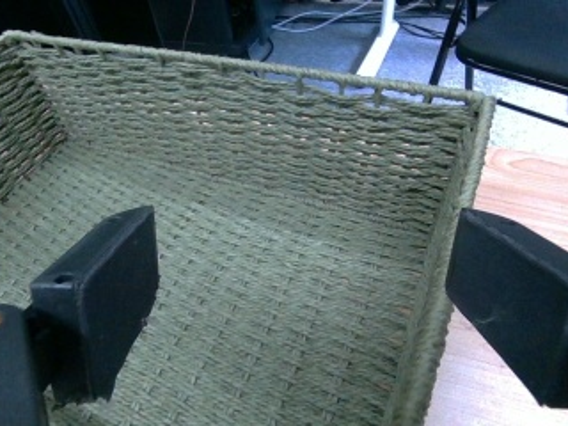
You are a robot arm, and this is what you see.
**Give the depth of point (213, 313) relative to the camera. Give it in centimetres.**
26.2 cm

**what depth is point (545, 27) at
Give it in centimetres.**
80.7 cm

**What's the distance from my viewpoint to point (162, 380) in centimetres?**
23.4 cm

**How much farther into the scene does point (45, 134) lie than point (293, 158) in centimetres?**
8.2 cm

